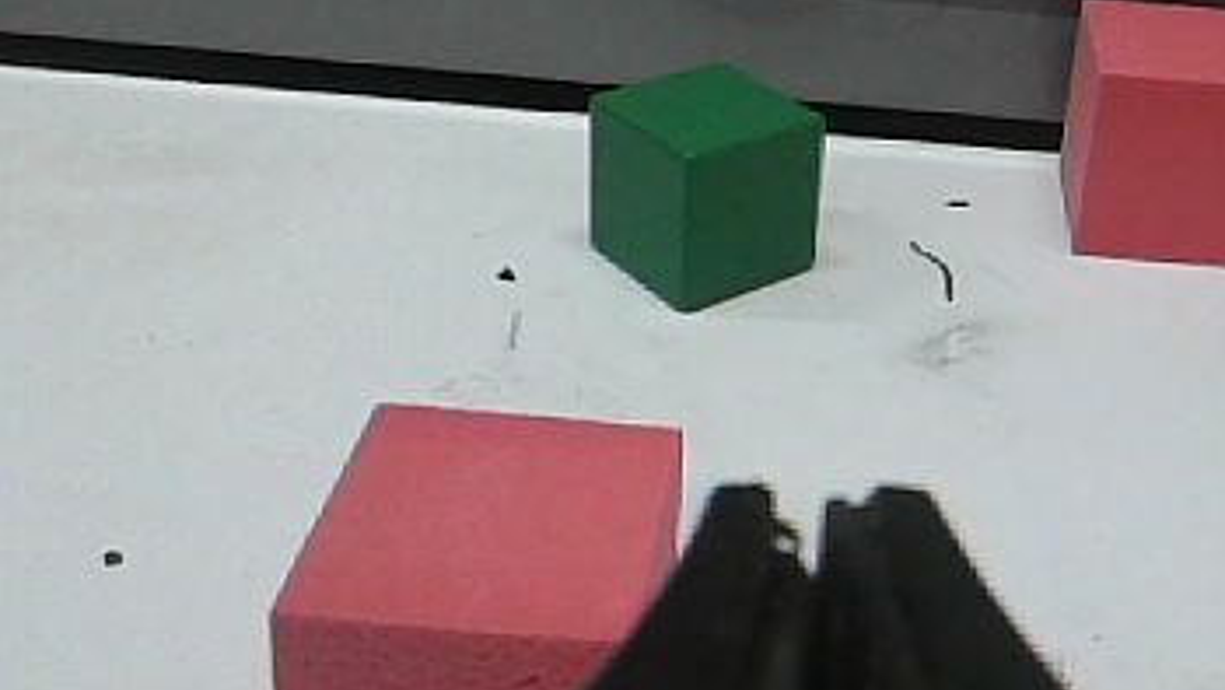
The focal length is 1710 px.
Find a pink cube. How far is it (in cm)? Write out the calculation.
Pixel: (1181, 120)
Edge pixels: (1172, 261), (1191, 9)
Span in pixels = sqrt((1191 - 1172)^2 + (261 - 9)^2) = 253 px
Physical span: about 7.9 cm
Depth = focal length * physical span / span in pixels = 1710 * 7.9 / 253 = 53.4 cm
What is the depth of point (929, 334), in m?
0.475
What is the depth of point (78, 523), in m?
0.380
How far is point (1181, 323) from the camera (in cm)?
49.0
